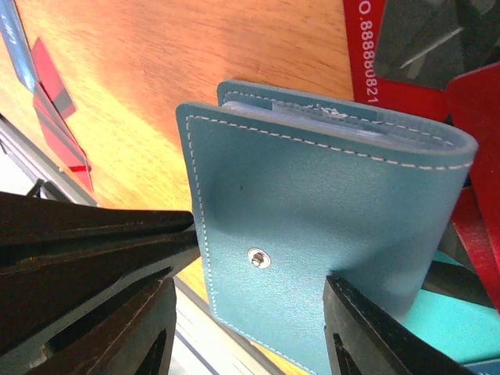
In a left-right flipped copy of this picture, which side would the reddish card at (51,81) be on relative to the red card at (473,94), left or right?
right
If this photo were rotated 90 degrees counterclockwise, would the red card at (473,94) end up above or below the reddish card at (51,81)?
above
